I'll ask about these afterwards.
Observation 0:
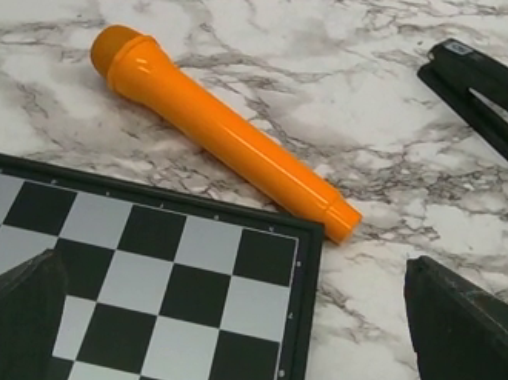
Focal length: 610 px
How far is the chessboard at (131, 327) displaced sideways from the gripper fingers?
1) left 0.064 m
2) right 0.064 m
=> 1
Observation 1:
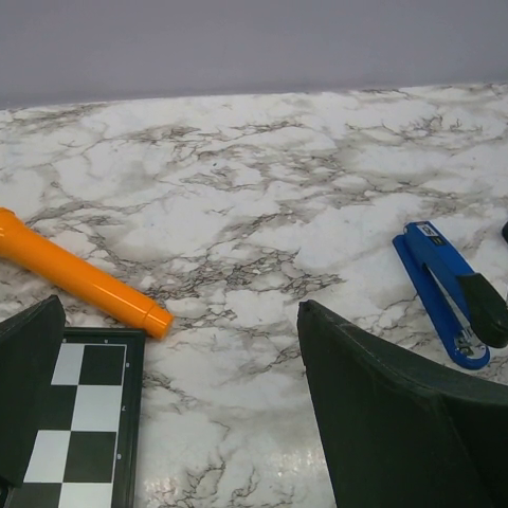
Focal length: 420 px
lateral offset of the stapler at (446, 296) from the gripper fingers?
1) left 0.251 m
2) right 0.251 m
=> 2
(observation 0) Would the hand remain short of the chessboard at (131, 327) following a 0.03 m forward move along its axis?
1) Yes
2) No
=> 1
